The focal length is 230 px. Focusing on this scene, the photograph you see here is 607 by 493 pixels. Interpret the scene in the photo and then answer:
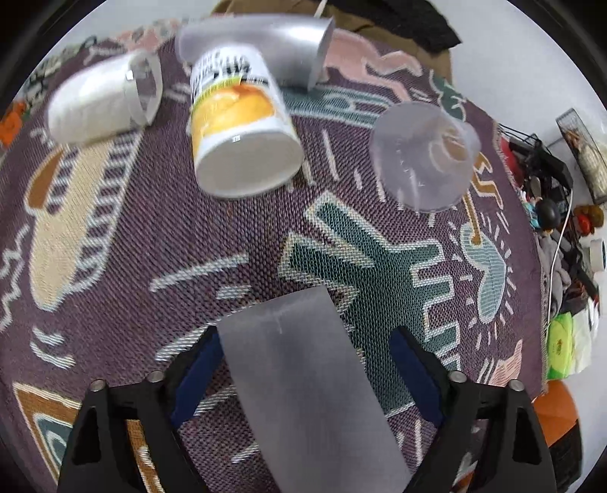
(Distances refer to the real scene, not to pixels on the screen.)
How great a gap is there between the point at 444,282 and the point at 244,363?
178mm

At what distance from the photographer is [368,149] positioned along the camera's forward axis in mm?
192

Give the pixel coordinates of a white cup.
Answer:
(102, 102)

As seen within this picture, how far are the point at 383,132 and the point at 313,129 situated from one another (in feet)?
0.20

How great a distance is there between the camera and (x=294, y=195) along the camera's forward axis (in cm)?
15.9

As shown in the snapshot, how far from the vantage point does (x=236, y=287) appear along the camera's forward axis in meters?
0.14

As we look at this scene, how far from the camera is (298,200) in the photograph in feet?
0.52

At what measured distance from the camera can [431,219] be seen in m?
0.20

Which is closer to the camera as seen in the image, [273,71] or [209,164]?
[209,164]

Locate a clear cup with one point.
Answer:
(420, 151)

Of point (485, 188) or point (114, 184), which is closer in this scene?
point (114, 184)

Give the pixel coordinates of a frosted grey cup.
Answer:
[299, 374]

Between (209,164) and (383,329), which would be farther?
(383,329)

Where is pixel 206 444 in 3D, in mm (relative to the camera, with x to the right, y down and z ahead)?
(-62, 115, 105)

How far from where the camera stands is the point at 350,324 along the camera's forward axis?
5.91 inches

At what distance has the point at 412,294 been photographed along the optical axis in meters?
0.17

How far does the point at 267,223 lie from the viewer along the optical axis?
149 millimetres

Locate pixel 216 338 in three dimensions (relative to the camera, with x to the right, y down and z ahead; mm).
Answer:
(-43, 36, 104)

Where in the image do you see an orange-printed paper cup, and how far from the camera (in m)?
(239,128), 0.092 m

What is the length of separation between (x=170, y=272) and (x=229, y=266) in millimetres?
38

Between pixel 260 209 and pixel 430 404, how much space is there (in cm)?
14.4
